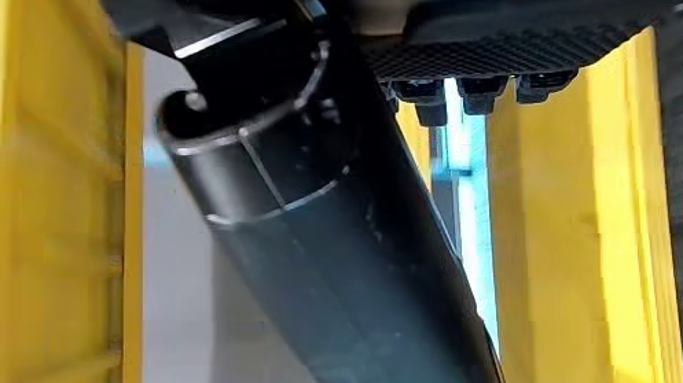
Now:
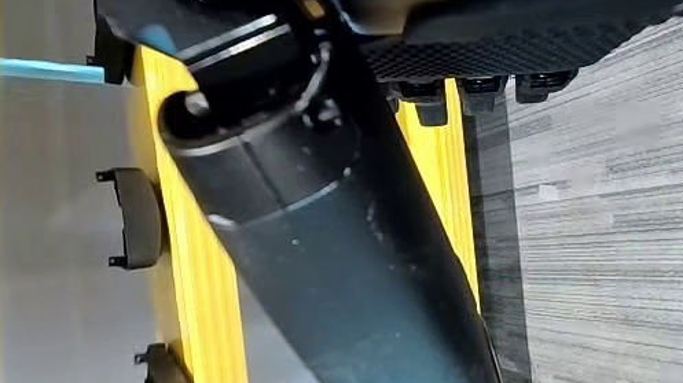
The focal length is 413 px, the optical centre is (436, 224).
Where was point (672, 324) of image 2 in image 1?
out of view
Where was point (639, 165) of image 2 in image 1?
out of view
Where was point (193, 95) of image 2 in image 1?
on the gripper
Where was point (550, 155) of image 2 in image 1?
out of view
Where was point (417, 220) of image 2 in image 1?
on the gripper
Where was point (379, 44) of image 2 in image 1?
on the gripper
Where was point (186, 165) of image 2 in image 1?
on the gripper
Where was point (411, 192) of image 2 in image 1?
on the gripper
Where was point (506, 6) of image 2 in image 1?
on the gripper
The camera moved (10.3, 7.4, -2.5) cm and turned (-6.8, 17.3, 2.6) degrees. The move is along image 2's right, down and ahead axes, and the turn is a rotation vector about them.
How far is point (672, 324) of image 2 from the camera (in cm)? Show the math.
In image 1: out of view, so can't triangulate
Depth ≈ 64.4 cm
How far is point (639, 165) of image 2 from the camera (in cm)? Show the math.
In image 1: out of view, so can't triangulate
Depth ≈ 66.4 cm
